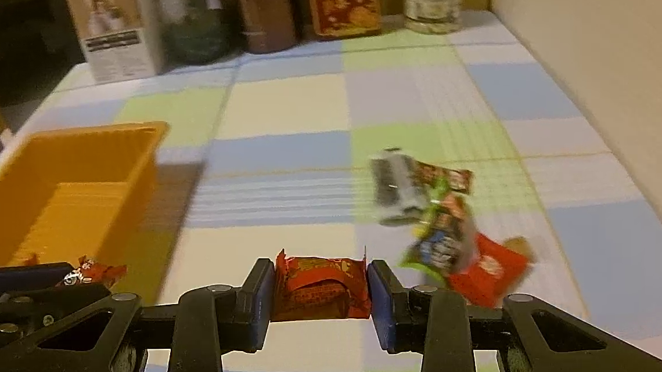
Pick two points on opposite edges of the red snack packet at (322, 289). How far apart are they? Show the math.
Physical span ≈ 2.0 cm
Edge pixels: (320, 320), (325, 258)
Span in pixels = √((325 - 320)² + (320 - 258)²) = 62 px
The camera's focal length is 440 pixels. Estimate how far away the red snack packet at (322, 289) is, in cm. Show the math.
Depth = focal length · physical span / span in pixels = 440 · 2.0 / 62 = 14.2 cm
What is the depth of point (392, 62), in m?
0.624
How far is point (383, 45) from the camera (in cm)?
67.0
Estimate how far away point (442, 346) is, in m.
0.072
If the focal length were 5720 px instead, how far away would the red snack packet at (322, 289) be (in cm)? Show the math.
Depth = focal length · physical span / span in pixels = 5720 · 2.0 / 62 = 184.5 cm
